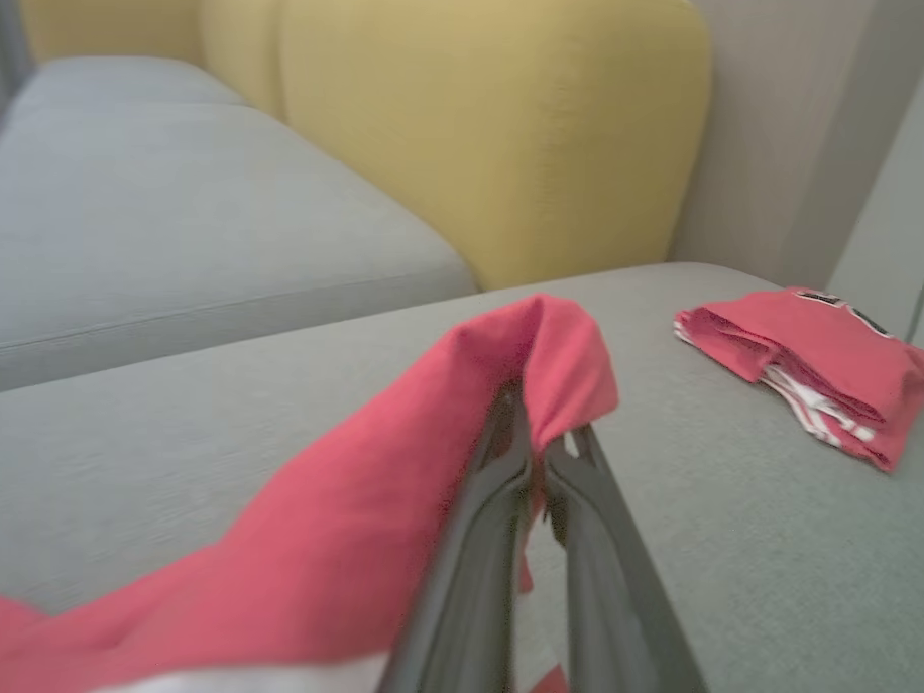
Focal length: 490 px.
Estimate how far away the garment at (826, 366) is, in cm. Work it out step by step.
True size ≈ 17.0 cm
Endpoints: (716, 302), (914, 417)
Size in pixels = √((914 - 716)² + (417 - 302)²) = 229 px
Distance from the camera = focal length · true size / size in pixels = 490 · 17.0 / 229 = 36.4 cm
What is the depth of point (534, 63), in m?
0.553
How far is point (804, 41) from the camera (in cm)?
60.7
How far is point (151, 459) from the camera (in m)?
0.247
